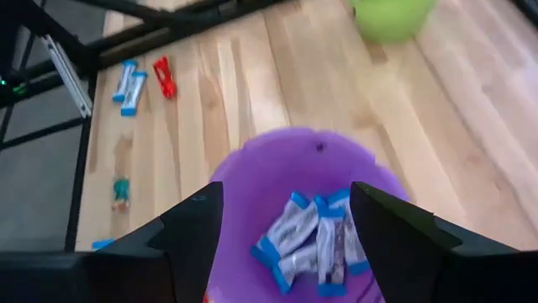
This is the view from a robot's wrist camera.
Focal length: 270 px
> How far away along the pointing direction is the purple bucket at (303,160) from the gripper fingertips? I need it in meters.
about 0.175 meters
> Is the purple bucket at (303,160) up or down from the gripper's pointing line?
down
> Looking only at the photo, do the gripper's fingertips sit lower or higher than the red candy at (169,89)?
lower
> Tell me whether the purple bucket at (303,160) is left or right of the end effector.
right
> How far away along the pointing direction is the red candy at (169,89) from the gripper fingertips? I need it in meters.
about 0.404 meters
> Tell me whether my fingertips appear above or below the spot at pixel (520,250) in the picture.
above
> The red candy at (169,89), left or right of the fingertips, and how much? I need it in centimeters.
18.9 centimeters left
